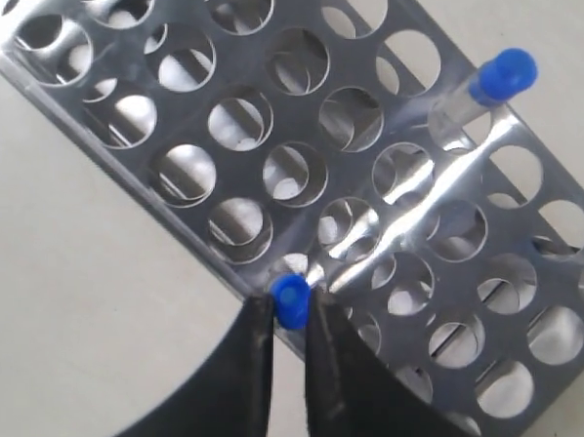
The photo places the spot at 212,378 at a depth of eight centimetres.
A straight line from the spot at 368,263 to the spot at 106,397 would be sixteen centimetres long.
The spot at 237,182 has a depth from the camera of sixteen centimetres.
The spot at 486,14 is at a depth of twenty-five centimetres.
